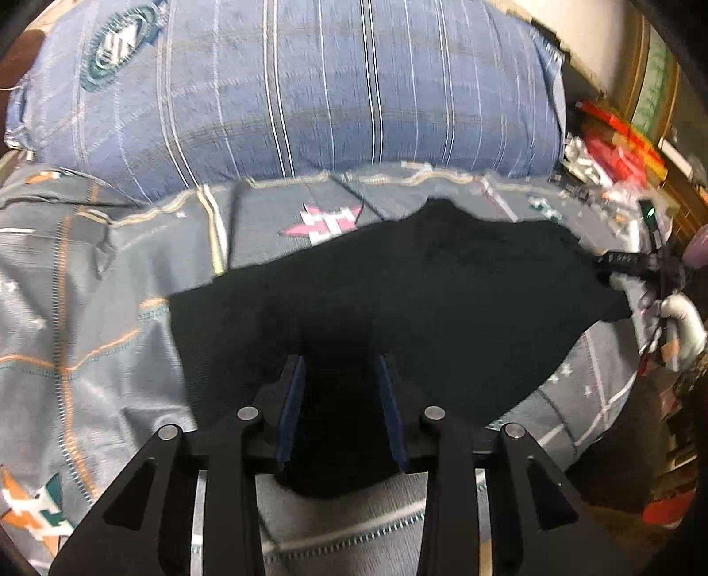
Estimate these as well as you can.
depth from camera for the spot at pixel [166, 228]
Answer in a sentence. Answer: The depth of the spot at pixel [166, 228] is 0.283 m.
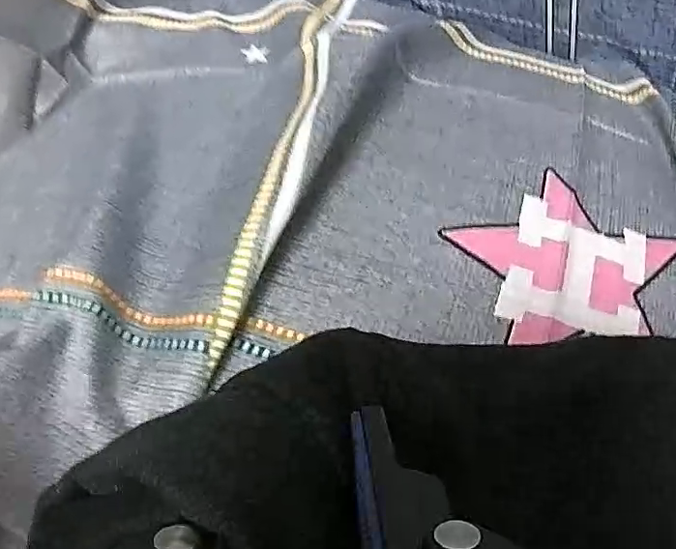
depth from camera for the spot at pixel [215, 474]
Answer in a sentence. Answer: The depth of the spot at pixel [215, 474] is 0.098 m.
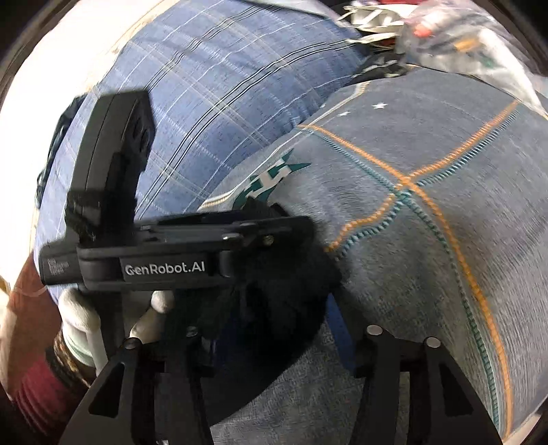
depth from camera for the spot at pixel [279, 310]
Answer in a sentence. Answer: The depth of the spot at pixel [279, 310] is 0.136 m.
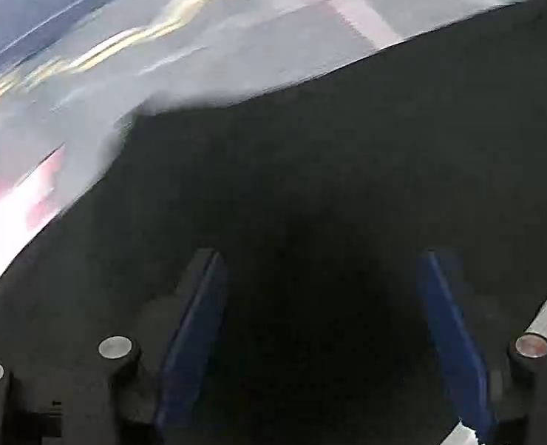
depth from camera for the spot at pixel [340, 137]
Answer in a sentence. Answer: The depth of the spot at pixel [340, 137] is 0.252 m.
